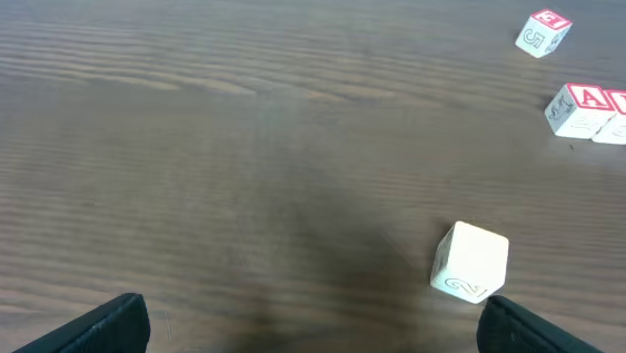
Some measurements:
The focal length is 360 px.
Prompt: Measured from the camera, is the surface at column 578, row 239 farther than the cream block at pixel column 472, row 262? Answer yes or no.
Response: Yes

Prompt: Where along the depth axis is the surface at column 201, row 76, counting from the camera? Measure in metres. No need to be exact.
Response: It's roughly 0.30 meters from the lens.

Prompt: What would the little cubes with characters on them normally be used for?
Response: Playing and learning letters and numbers

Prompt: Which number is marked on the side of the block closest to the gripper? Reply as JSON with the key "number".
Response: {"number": 2}

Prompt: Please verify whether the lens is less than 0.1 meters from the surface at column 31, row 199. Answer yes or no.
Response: No

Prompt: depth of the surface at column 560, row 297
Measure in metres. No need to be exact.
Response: Roughly 0.21 meters.

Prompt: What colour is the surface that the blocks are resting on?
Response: Dark greyish brown

